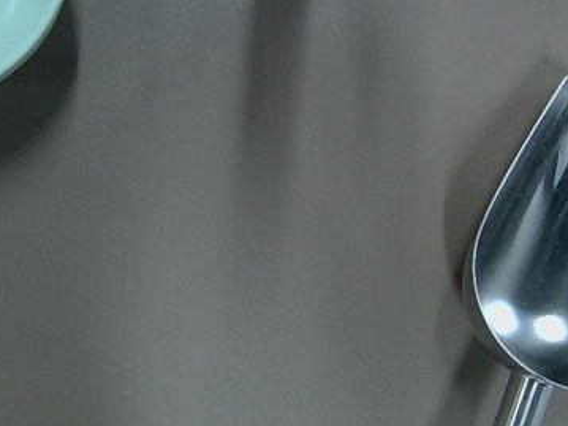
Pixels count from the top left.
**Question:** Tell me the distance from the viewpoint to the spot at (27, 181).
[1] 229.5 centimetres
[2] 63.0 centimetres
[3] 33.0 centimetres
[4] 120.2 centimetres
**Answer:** 3

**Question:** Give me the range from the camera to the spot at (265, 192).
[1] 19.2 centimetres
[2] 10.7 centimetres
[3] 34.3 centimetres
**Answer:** 3

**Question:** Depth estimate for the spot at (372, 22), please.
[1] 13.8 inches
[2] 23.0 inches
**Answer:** 1

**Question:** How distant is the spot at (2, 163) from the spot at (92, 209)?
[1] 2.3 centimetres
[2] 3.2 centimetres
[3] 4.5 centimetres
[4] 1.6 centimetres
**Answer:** 3

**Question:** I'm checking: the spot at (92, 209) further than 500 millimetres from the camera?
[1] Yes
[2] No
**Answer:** 2

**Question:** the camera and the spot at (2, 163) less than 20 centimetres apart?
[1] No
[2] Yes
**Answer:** 1

